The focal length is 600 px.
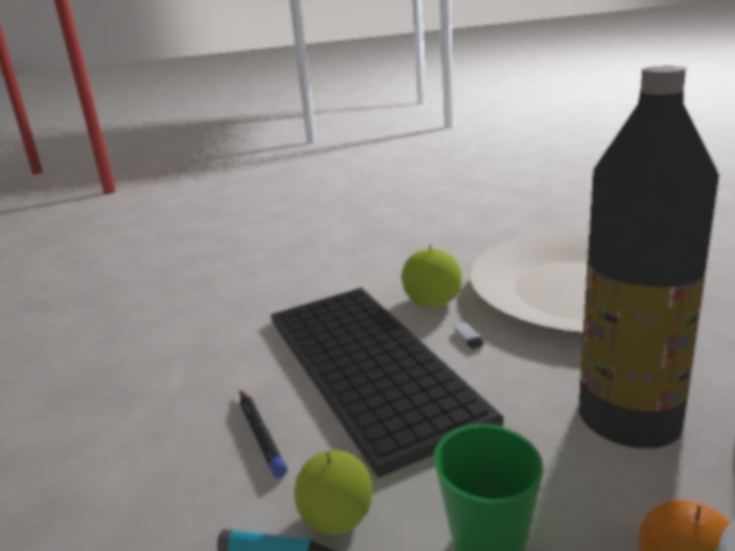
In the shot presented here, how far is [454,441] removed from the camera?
450 millimetres

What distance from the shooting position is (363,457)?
54.8 centimetres

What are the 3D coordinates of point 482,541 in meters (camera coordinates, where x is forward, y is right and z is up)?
(0.416, 0.075, -0.174)

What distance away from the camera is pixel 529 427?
0.57 meters

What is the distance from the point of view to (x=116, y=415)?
625 millimetres

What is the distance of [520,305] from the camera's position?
74.6 centimetres

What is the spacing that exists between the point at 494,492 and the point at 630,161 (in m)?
0.27

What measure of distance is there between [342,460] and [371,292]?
0.37m

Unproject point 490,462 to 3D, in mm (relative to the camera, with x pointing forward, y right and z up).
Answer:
(461, 91, -137)

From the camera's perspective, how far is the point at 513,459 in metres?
0.45

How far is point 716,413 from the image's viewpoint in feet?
1.86

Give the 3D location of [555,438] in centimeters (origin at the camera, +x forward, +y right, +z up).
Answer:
(55.3, 16.6, -14.3)

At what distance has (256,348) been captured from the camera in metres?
0.72

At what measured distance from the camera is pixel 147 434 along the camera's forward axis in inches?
23.44
